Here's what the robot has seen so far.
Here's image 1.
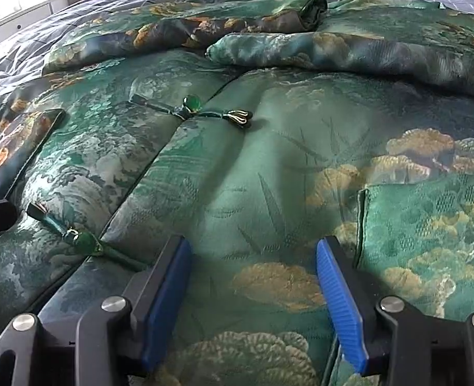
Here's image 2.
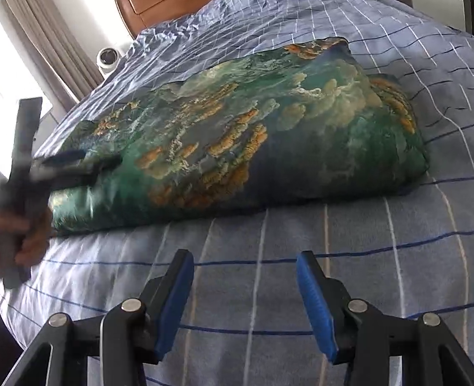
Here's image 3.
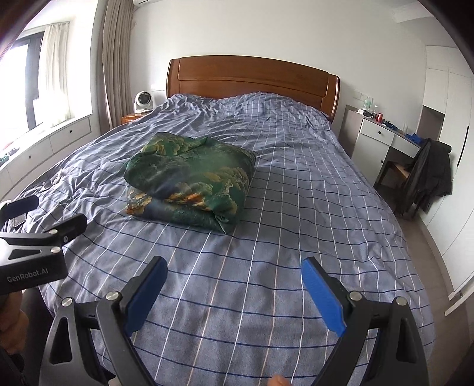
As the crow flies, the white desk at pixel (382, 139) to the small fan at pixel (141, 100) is 2.786 m.
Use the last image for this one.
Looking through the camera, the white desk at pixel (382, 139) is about 1.259 m away.
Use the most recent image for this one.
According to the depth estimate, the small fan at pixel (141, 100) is 1.859 m from the camera.
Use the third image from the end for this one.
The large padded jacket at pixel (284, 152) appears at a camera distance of 0.157 m.
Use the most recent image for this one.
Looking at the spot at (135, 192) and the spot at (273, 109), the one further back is the spot at (273, 109).
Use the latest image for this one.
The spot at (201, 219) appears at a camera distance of 0.359 m.
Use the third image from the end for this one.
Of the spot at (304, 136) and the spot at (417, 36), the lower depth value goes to the spot at (304, 136).
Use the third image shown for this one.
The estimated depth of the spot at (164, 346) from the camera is 0.173 m.
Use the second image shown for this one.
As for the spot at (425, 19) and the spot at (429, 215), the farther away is the spot at (425, 19).
